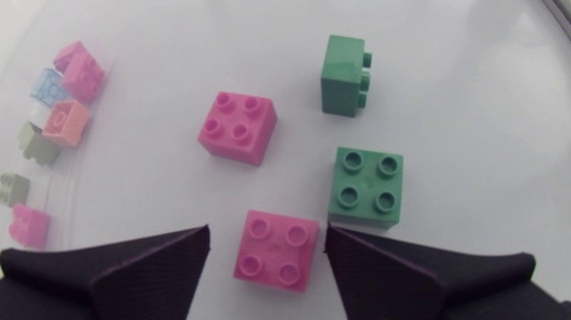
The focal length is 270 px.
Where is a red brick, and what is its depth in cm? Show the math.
Location: (278, 250)
Edges: (240, 241), (312, 258)
Span in the image = sqrt((312 - 240)**2 + (258 - 241)**2) = 74 px
Real span ~ 3.1 cm
Distance = focal length * real span / span in the image = 270 * 3.1 / 74 = 11.3 cm
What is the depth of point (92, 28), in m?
0.262
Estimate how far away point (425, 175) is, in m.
0.126
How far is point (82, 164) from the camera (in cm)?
17.7
